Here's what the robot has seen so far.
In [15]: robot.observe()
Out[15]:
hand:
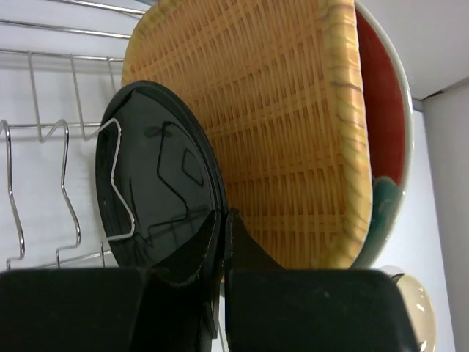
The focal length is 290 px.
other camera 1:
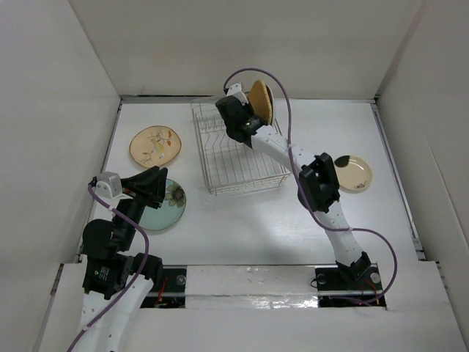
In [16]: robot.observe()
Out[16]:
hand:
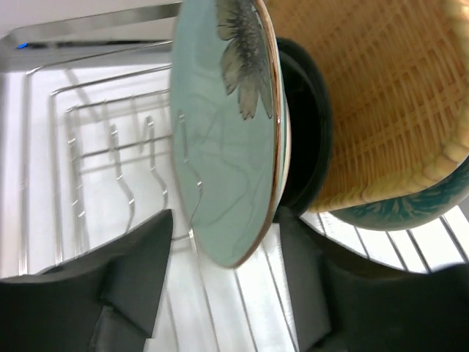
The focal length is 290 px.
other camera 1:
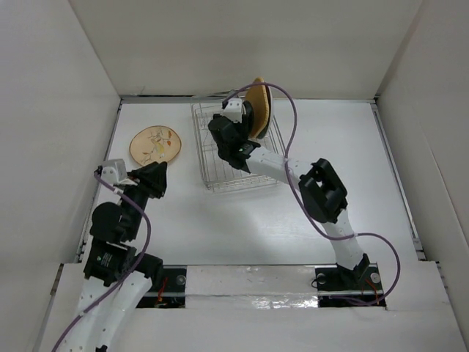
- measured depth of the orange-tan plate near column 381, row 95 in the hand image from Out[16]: 0.177 metres
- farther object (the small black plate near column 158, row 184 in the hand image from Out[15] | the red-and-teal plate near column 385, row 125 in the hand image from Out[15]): the small black plate
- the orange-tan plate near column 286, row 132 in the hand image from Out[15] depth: 0.154 metres
